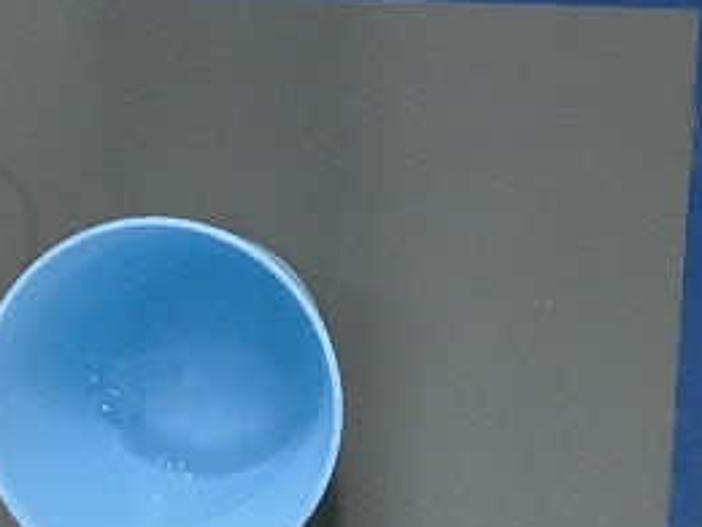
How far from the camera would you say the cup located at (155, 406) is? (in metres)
Roughly 0.339 metres
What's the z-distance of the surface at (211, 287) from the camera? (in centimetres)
Roughly 33.7 centimetres
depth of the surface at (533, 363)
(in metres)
Roughly 0.337 metres
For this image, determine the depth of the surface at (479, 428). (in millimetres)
Roughly 340 millimetres
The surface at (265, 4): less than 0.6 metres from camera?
Yes
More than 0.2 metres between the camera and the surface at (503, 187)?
Yes
